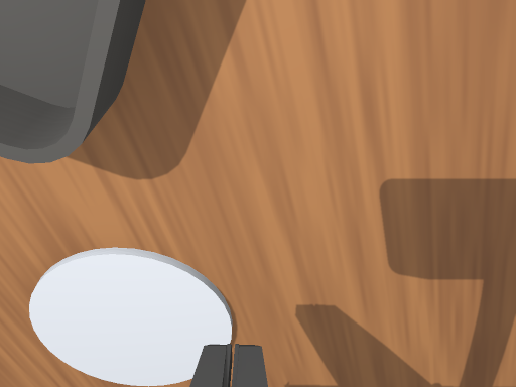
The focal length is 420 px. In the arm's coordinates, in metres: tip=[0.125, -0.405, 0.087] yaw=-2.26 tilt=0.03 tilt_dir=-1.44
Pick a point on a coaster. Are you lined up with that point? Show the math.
Coaster: pixel (129, 315)
Going straight down, the gripper lands at: (240, 232)
Offset right in the picture ≈ -0.052 m
Offset up in the picture ≈ -0.045 m
Picture right, in the arm's axes = (cos(yaw), sin(yaw)) = (cos(-2.26), sin(-2.26)) = (-0.636, -0.772)
Picture up, in the arm's axes = (-sin(yaw), cos(yaw)) = (0.772, -0.636)
Move = offset right · picture right + offset up · picture up = -0.052 · (-0.636, -0.772) + (-0.045) · (0.772, -0.636) = (-0.002, 0.069) m
New position = tip + move = (0.125, -0.405) + (-0.002, 0.069) = (0.123, -0.336) m
Distance to move = √((-0.002)² + 0.069²) = 0.069 m
Lined up (within 0.02 m)? 0.069 ≥ 0.02, so no
